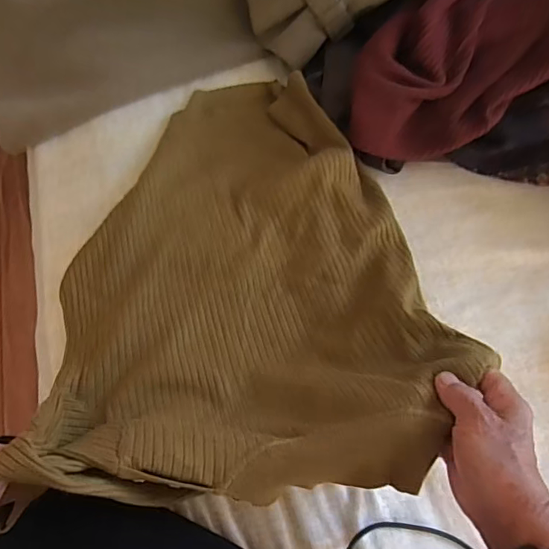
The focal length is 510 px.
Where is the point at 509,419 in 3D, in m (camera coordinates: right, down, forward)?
(0.177, 0.114, 0.418)

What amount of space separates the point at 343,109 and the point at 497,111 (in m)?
0.167

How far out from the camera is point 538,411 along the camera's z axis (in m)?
0.600

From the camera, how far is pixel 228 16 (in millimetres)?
703

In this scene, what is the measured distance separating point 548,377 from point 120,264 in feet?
1.628

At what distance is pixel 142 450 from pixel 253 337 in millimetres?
194

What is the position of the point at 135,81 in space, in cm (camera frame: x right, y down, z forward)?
(-19.1, -25.9, 67.6)

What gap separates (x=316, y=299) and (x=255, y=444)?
0.199 m

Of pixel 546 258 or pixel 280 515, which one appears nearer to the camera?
pixel 280 515

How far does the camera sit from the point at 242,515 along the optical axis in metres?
0.504

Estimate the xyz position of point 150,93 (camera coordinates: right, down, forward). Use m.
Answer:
(-0.172, -0.244, 0.680)

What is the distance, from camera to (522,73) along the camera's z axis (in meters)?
0.631

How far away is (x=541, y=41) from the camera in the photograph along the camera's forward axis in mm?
641

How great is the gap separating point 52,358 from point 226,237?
0.244 m

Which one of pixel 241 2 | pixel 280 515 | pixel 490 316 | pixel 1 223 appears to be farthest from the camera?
pixel 1 223

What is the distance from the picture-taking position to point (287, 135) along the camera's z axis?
0.673 m

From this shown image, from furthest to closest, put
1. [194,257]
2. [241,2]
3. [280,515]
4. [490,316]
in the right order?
[241,2]
[490,316]
[194,257]
[280,515]

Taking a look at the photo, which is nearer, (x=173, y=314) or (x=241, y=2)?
(x=173, y=314)

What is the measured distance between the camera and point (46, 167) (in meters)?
0.626

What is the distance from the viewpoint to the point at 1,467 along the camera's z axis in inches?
13.25

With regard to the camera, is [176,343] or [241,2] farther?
[241,2]

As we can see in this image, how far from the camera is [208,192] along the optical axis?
61.5cm

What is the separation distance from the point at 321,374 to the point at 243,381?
0.083 meters
